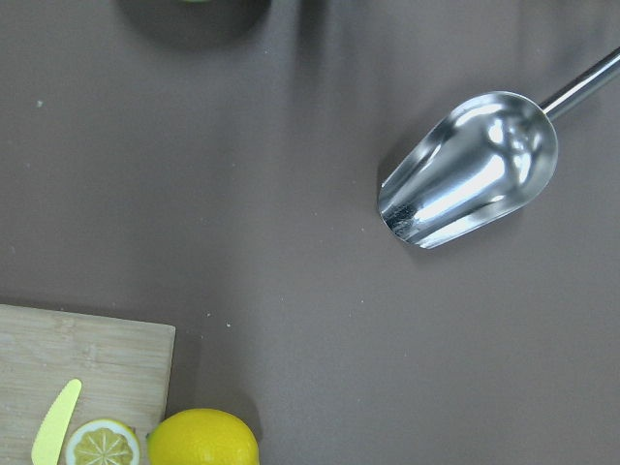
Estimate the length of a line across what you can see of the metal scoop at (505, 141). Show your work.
True span ≈ 9.3 cm
Endpoints: (482, 95), (533, 197)
Span in the image = sqrt((533 - 482)^2 + (197 - 95)^2) = 114 px
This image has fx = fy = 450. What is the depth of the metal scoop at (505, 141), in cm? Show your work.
Depth = focal length * true span / span in the image = 450 * 9.3 / 114 = 36.7 cm
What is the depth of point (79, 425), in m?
0.365
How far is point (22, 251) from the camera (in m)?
0.381
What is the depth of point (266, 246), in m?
0.391
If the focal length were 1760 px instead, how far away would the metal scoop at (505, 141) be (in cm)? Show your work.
Depth = focal length * true span / span in the image = 1760 * 9.3 / 114 = 143.6 cm
